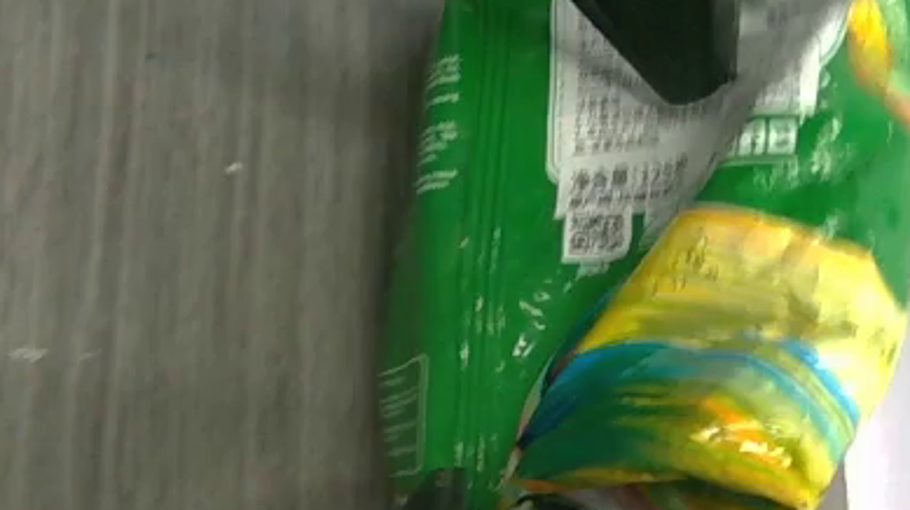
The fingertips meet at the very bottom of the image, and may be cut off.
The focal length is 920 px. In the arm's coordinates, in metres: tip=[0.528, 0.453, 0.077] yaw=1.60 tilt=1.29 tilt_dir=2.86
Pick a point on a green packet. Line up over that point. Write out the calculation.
Green packet: pixel (709, 401)
Going straight down, the gripper lands at: (493, 487)
Offset right in the image ≈ -0.001 m
Offset up in the image ≈ 0.007 m
Image right, in the arm's axes = (cos(yaw), sin(yaw)) = (cos(1.60), sin(1.60)) = (-0.029, 1.000)
Image up, in the arm's axes = (-sin(yaw), cos(yaw)) = (-1.000, -0.029)
Move = offset right × image right + offset up × image up = -0.001 × (-0.029, 1.000) + 0.007 × (-1.000, -0.029) = (-0.007, -0.001) m
New position = tip + move = (0.528, 0.453) + (-0.007, -0.001) = (0.521, 0.452) m
Length of the move = √((-0.007)² + (-0.001)²) = 0.007 m
Lined up before moving (within 0.02 m)? 0.007 < 0.02, so yes
